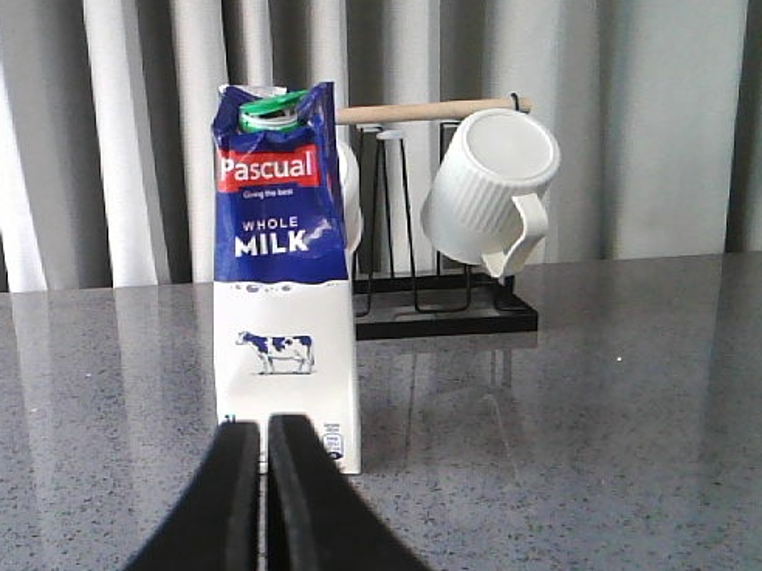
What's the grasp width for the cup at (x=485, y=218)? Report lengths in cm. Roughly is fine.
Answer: I'd estimate 8 cm.
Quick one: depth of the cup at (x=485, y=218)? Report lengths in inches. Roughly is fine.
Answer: Around 22 in.
